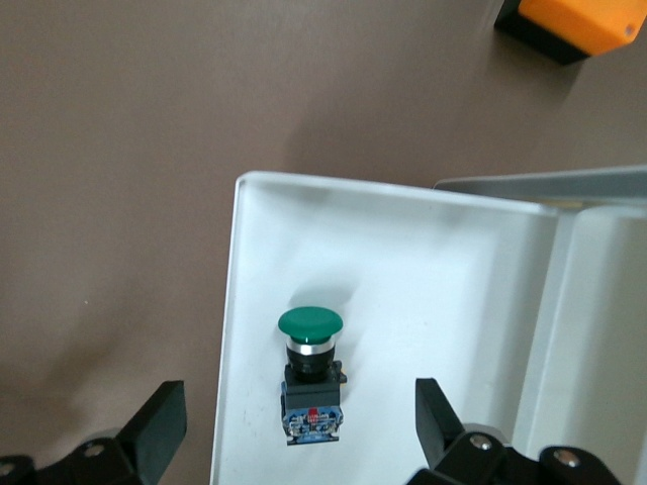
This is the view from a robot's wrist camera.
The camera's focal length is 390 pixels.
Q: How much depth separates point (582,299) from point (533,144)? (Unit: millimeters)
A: 109
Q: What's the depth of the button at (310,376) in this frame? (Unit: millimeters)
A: 232
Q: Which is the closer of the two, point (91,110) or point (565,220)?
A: point (565,220)
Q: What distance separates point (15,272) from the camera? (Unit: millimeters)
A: 299
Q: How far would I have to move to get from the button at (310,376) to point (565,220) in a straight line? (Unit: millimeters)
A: 174
